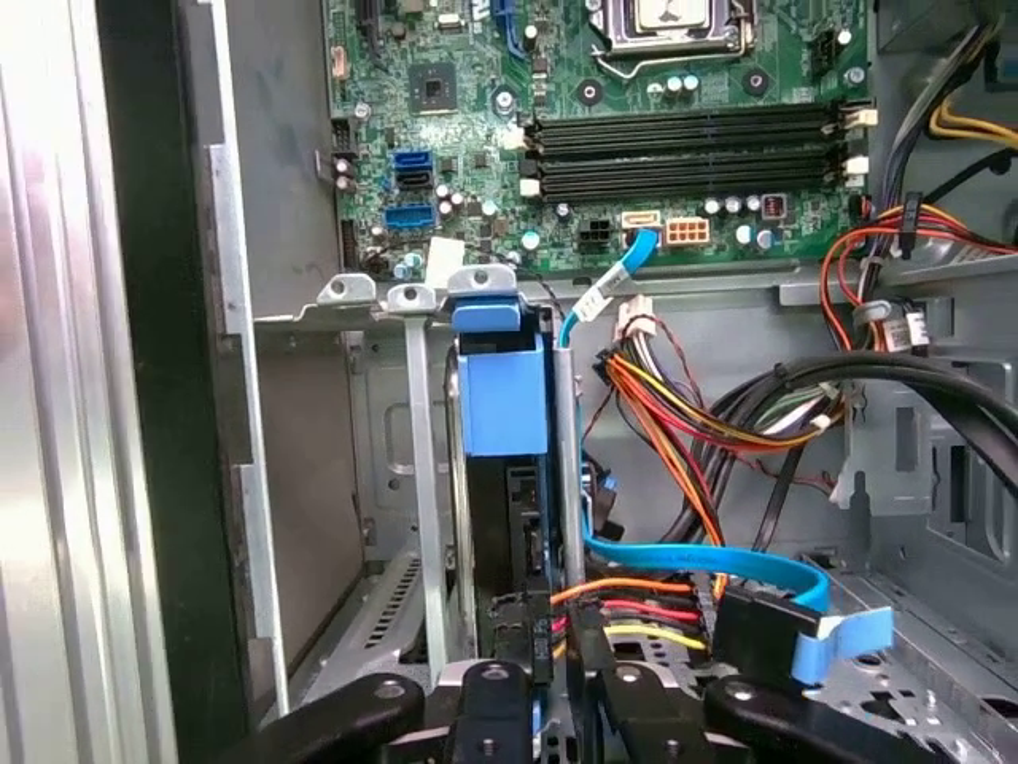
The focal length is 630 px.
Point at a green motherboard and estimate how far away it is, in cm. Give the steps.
Pixel: (497, 128)
Endpoints: (334, 139), (862, 139)
Apparent size = 862 − 334 = 528 px
Actual size ≈ 23.6 cm
Distance = focal length × actual size / apparent size = 630 × 23.6 / 528 = 28.2 cm
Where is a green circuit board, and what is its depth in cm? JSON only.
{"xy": [379, 83], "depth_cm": 29.4}
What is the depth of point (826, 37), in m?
0.276
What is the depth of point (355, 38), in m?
0.293
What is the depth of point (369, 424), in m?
0.322
